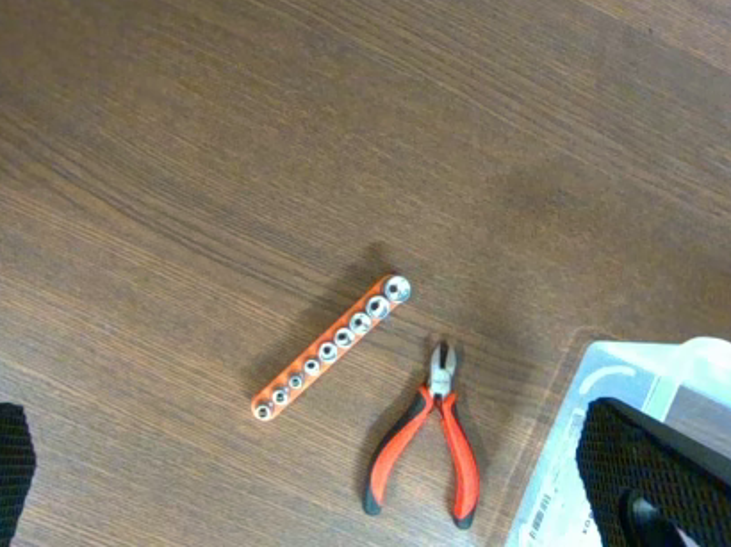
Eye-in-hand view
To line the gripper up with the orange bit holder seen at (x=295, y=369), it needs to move nine millimetres left.
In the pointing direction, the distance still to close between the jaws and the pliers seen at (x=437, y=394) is two hundred six millimetres.
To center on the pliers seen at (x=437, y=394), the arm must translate right.
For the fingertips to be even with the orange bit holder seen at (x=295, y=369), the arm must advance two hundred eight millimetres.
